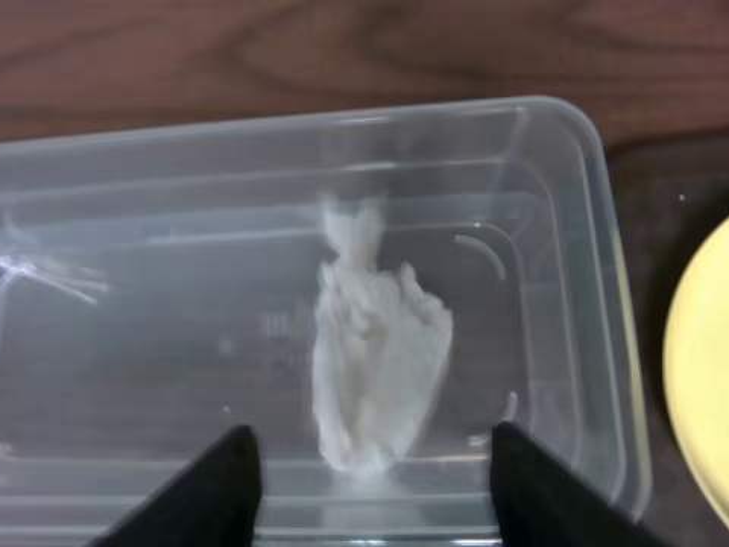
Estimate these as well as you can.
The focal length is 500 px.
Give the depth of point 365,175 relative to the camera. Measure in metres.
0.266 m
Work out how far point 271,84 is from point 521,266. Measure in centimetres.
17.7 cm
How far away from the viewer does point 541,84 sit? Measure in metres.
0.265 m
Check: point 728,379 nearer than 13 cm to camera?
no
